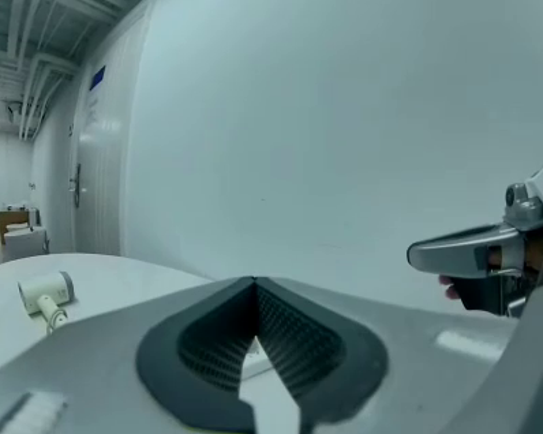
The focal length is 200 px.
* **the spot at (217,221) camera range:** 56 centimeters.
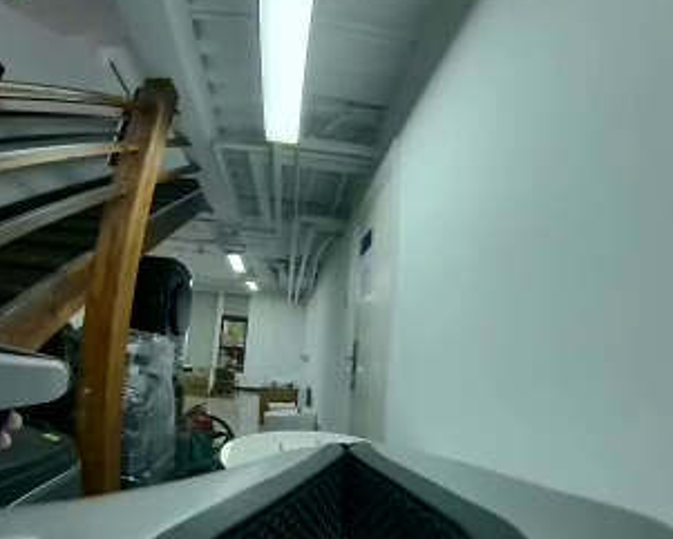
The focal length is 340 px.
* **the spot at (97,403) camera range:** 116 centimeters.
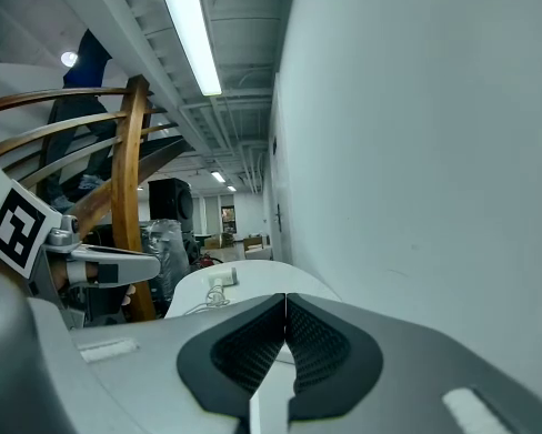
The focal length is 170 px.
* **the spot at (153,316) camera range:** 112 centimeters.
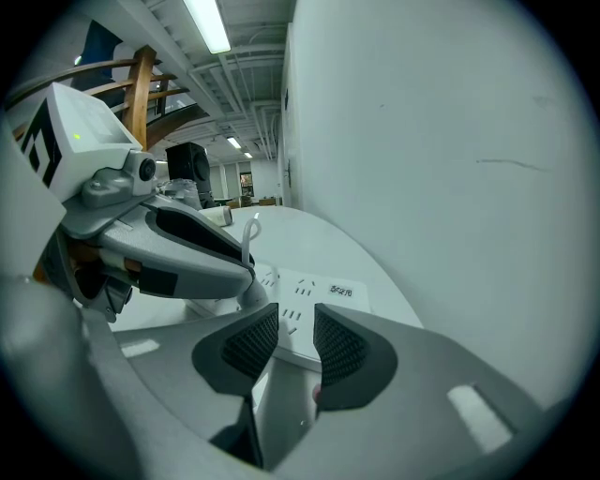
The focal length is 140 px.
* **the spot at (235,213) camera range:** 67 centimeters.
